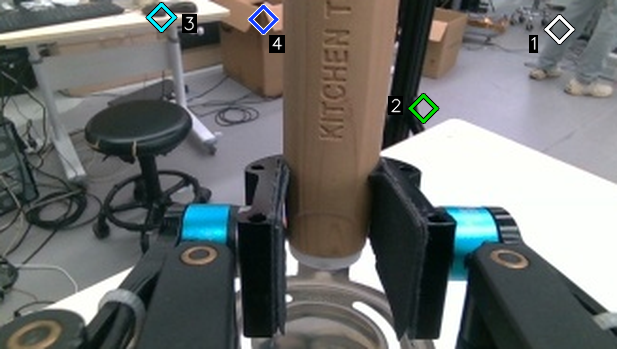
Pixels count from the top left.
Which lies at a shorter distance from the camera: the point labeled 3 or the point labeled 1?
the point labeled 3
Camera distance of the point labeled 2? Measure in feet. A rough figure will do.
7 ft
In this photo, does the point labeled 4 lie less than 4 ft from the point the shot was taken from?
no
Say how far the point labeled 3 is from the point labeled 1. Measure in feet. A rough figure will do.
8 ft
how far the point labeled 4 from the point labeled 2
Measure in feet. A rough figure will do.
3 ft
